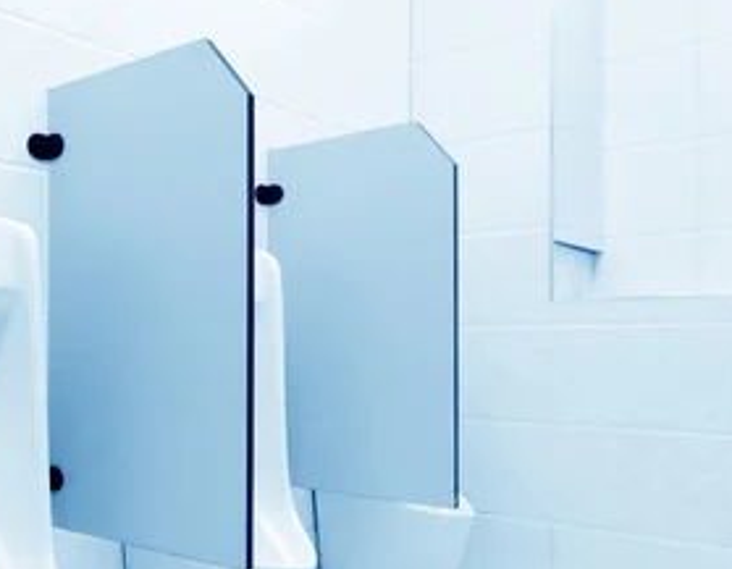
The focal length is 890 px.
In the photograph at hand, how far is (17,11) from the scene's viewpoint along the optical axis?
1.58 meters

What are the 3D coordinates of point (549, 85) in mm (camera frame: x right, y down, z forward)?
(497, -554, 2684)

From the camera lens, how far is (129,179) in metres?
1.51

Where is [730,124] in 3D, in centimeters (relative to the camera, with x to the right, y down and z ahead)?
(102, -45, 282)

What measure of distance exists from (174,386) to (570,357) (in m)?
1.43

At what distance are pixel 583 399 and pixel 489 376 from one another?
0.91 feet

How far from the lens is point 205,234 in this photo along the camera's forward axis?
4.63ft

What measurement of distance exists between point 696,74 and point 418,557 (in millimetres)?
1672

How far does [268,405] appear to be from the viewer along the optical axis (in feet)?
6.03

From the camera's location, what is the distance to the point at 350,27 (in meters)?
2.62

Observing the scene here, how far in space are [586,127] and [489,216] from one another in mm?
434

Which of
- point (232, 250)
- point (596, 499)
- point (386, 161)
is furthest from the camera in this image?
point (596, 499)

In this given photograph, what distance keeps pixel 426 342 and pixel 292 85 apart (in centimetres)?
79

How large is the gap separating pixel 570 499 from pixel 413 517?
0.57 metres

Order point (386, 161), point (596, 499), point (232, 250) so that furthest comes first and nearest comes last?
1. point (596, 499)
2. point (386, 161)
3. point (232, 250)

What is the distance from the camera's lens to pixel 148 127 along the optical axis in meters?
1.49

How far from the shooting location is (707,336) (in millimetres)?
2405

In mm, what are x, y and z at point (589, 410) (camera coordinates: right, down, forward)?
(590, 349, 2544)

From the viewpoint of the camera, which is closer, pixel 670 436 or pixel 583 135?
pixel 670 436

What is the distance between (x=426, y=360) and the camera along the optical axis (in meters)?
2.04

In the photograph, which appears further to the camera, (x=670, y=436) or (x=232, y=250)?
(x=670, y=436)

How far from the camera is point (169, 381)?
145 centimetres

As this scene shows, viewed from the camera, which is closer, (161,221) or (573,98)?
(161,221)
